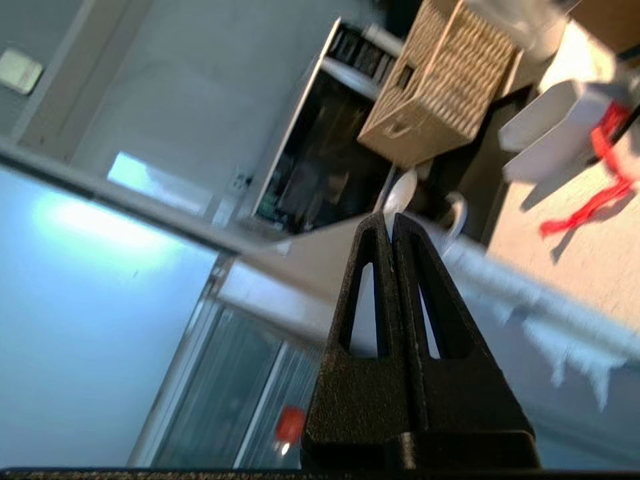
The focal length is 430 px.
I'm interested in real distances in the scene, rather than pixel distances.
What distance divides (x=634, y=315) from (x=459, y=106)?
466 millimetres

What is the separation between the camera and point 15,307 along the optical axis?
0.637 metres

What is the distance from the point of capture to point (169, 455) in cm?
75.4

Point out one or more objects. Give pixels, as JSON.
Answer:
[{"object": "black-fronted microwave", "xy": [319, 154]}, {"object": "woven wicker basket", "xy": [438, 81]}]

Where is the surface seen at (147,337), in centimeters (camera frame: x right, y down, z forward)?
(-26.2, 14.9, 67.8)

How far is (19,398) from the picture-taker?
24.94 inches

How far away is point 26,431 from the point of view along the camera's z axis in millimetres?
635

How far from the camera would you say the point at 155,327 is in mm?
682

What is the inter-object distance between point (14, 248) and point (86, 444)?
30.2 centimetres

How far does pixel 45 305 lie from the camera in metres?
0.646

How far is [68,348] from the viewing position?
2.135 feet

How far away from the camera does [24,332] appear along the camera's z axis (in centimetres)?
63.7

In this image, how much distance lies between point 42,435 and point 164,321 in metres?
0.222

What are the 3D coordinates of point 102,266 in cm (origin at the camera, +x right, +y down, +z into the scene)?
(-32.4, 4.0, 67.2)

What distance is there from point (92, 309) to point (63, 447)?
0.652 feet
